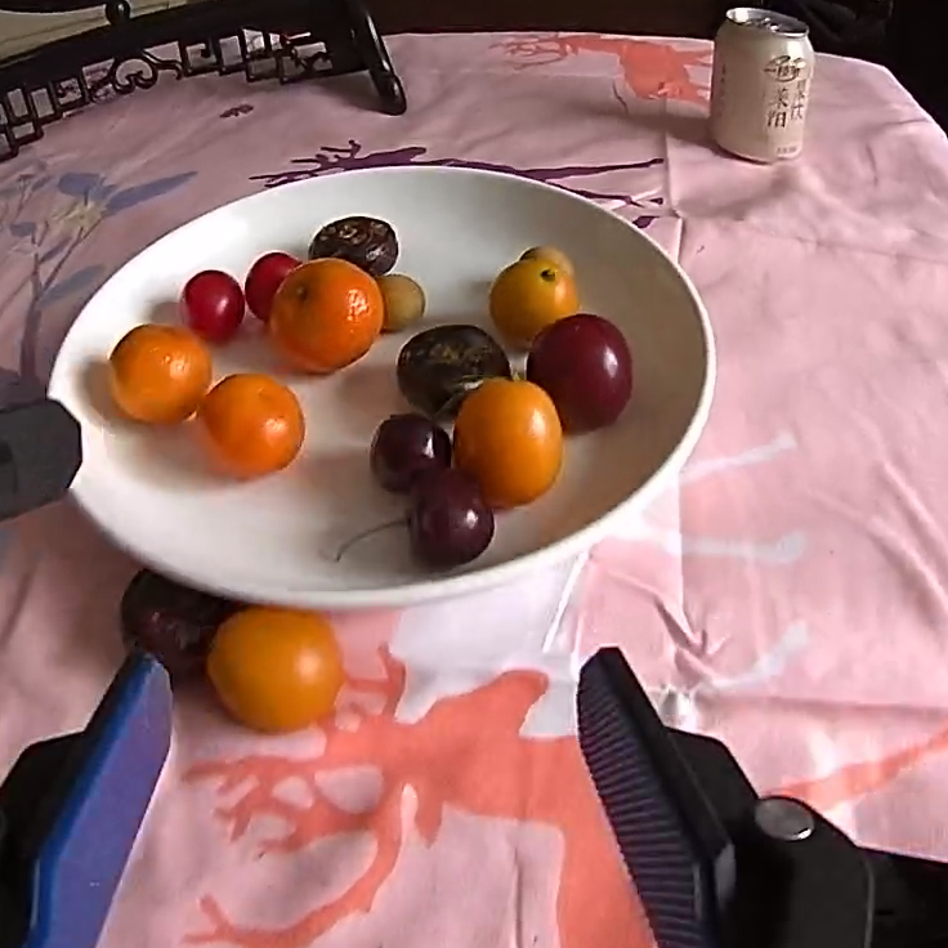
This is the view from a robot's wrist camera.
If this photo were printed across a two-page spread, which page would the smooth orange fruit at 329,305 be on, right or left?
left
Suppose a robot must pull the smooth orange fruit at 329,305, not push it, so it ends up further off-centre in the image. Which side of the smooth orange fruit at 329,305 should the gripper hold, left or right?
left
